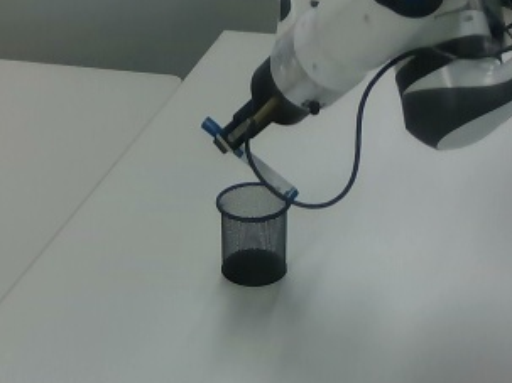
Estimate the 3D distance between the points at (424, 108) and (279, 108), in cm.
16.2
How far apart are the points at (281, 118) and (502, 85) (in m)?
0.237
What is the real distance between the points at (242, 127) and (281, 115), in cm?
4.9
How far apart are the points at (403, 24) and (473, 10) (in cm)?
10.7
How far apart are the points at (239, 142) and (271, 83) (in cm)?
8.0
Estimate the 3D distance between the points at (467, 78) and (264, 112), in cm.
22.2
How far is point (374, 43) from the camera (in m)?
0.934
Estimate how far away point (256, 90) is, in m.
1.087
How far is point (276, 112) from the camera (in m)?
1.082
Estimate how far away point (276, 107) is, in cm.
107.7
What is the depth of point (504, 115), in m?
0.970
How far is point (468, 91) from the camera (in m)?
0.954
